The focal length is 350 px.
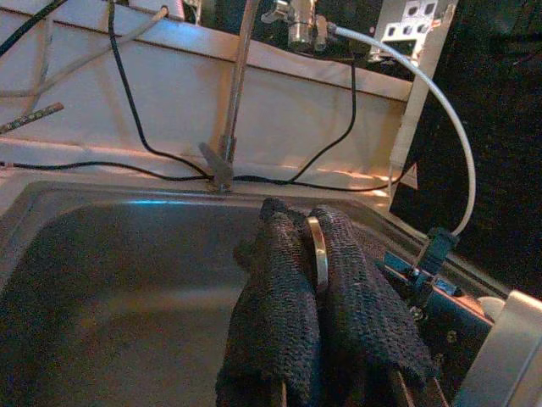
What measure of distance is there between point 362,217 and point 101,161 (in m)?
0.423

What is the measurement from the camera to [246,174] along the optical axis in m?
0.610

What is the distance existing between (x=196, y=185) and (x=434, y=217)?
1.248 ft

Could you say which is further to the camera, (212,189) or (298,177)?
(298,177)

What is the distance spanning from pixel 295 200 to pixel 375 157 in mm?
240

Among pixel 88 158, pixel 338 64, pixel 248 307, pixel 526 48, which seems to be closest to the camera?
pixel 248 307

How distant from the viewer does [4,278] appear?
27.0cm

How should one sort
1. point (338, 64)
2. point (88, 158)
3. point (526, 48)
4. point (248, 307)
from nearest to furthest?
point (248, 307), point (526, 48), point (88, 158), point (338, 64)

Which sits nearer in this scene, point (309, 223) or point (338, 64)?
point (309, 223)

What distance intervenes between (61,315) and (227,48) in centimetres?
41.1

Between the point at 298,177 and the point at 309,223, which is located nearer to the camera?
the point at 309,223

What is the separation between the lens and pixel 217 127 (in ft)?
1.809

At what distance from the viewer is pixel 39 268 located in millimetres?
335

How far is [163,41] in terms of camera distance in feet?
1.519

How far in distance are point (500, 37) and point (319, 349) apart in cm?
54.4

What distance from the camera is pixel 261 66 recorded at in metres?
0.530

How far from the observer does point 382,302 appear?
6.3cm

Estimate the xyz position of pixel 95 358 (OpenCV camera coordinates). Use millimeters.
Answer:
(-213, 184, 405)

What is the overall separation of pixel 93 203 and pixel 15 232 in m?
0.103

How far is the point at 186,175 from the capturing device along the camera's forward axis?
0.556m

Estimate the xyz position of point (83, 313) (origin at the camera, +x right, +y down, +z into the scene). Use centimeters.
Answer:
(-24.1, 13.8, 42.9)

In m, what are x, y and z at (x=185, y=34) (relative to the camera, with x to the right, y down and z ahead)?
(-0.122, -0.234, 0.467)

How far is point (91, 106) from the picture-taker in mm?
470
